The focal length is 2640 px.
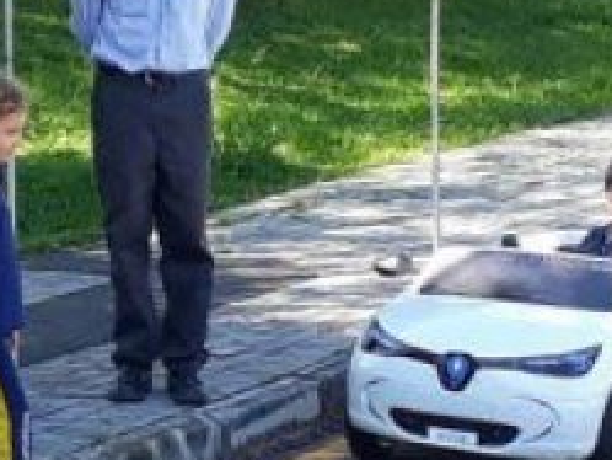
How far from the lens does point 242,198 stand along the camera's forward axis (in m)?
16.7

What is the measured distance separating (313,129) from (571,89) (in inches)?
185

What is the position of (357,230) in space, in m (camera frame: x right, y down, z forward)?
(0.30, 0.00, 15.25)

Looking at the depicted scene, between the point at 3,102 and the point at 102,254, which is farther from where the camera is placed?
the point at 102,254

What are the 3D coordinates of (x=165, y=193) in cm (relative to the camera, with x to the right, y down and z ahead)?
(-53, -14, 993)

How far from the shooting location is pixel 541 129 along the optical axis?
21402mm

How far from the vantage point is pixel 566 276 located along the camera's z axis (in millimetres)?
9627

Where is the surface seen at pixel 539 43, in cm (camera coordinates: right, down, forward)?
(244, -195, 2775)

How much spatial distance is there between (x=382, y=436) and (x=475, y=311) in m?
0.56

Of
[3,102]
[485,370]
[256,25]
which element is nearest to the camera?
[3,102]

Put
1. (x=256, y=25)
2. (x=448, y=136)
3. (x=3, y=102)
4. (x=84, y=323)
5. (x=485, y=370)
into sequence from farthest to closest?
(x=256, y=25) > (x=448, y=136) > (x=84, y=323) > (x=485, y=370) > (x=3, y=102)

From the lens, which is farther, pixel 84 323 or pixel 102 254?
pixel 102 254

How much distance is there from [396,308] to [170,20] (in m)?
1.36

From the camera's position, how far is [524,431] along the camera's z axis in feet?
30.1

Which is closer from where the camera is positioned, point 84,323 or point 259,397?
point 259,397

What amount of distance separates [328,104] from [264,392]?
1140cm

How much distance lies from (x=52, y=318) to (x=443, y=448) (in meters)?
3.21

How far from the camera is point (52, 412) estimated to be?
32.2ft

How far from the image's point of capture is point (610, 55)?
89.7 ft

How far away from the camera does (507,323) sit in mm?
9351

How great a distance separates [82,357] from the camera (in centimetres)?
1112

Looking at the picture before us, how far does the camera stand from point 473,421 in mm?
9243

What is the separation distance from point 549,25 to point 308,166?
11.8 meters
